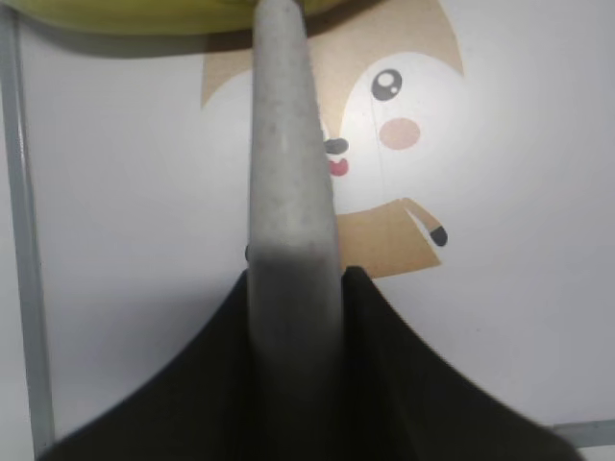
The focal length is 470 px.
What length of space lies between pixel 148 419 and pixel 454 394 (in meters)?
0.04

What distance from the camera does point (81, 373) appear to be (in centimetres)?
16.3

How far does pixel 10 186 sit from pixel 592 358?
7.82 inches

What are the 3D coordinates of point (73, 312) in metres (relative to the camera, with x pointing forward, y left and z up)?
(0.162, 0.080, -0.034)

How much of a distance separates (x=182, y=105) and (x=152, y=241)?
0.05 m

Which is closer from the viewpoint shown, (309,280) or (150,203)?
(309,280)

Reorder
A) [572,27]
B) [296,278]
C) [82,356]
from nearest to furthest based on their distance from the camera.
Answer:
[296,278] → [572,27] → [82,356]

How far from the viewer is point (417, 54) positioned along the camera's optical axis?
14.6cm

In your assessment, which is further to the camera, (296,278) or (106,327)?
(106,327)

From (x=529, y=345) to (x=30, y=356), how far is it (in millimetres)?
167

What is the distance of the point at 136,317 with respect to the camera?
16.0cm

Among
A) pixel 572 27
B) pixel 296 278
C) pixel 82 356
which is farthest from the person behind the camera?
pixel 82 356

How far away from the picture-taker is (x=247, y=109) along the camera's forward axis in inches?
5.95

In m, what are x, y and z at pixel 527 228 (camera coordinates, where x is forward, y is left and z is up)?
(0.148, -0.068, -0.005)

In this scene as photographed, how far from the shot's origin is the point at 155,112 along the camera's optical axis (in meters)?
0.15

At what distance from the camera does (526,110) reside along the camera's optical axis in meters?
0.14

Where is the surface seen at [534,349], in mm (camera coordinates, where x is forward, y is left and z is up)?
(150, -71, -43)

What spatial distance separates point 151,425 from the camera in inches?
2.39

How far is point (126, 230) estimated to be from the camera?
6.22 inches

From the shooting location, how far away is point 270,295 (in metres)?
0.10

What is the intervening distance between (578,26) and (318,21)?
0.254 feet

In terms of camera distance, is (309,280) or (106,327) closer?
(309,280)

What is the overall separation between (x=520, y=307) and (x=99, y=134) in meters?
0.15
